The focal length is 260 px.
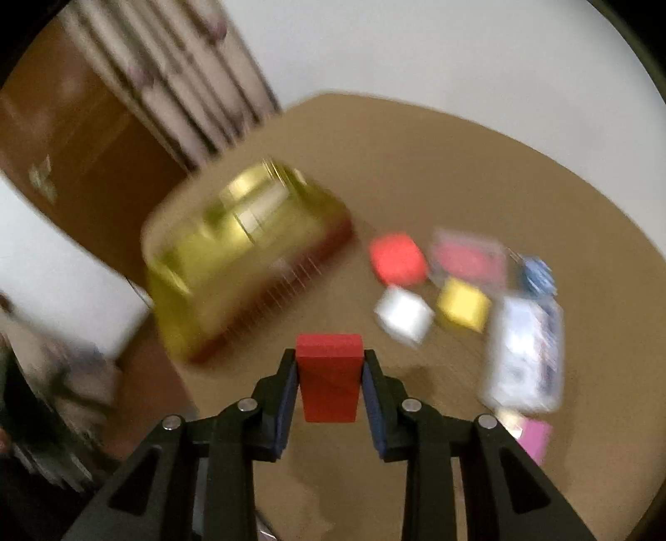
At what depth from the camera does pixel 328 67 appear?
47.7cm

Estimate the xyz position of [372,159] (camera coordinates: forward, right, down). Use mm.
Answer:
(341, 63, -189)

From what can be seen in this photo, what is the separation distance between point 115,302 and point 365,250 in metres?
1.33

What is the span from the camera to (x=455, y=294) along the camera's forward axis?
0.19 m

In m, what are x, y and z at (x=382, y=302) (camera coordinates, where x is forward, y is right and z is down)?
(0.240, 0.050, 0.015)

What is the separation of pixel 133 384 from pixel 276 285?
4.739 feet

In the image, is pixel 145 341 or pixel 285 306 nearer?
pixel 285 306

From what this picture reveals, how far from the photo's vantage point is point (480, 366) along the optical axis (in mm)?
186

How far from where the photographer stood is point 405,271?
0.734 feet

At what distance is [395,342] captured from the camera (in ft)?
0.72

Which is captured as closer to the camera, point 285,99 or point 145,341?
point 285,99

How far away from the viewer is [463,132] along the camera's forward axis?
12.50 inches

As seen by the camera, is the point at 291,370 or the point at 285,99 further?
the point at 285,99

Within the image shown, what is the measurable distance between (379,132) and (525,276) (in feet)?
1.06

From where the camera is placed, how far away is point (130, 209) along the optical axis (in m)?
0.74

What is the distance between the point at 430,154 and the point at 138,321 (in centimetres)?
150.1

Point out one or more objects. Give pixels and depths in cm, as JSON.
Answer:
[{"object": "red rectangular block", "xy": [329, 375], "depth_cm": 10.9}, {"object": "yellow cube", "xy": [461, 306], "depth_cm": 18.5}]

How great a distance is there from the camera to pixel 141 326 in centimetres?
115.5
